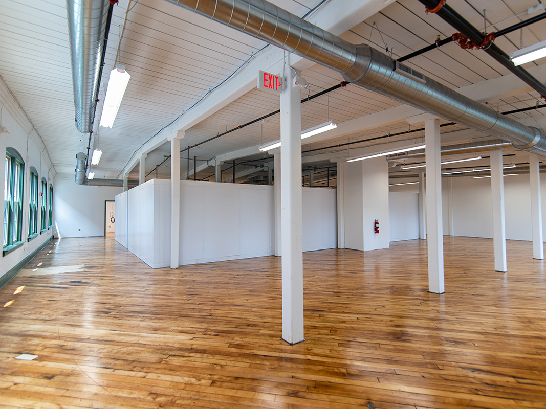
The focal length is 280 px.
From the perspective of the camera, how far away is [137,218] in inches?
352

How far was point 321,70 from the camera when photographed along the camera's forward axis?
4.28 meters

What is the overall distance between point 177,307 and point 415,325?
3.33m

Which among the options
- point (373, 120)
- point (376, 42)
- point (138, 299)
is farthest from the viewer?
point (373, 120)

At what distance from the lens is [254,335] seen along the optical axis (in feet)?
10.8

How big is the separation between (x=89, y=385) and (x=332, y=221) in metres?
9.35

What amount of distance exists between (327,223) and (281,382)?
8.50m

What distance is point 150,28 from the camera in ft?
10.8

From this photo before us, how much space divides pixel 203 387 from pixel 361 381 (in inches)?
52.2

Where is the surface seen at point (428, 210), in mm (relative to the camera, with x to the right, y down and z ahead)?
(2881, 120, 5336)

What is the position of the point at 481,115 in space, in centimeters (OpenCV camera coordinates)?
(320, -137, 444)

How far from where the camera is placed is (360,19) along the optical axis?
284cm

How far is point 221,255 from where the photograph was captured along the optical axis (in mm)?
8131

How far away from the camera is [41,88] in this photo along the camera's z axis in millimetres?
4933

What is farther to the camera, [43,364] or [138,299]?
[138,299]

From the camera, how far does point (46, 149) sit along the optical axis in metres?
9.77

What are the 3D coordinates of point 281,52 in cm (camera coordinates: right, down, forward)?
(10, -190, 351)

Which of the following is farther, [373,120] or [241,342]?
[373,120]

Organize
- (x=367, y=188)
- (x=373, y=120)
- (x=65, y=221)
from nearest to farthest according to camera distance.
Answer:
(x=373, y=120)
(x=367, y=188)
(x=65, y=221)

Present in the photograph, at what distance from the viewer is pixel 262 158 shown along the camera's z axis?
11437mm

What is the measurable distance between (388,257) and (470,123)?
529cm

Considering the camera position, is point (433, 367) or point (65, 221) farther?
point (65, 221)

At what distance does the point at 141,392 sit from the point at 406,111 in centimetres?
615
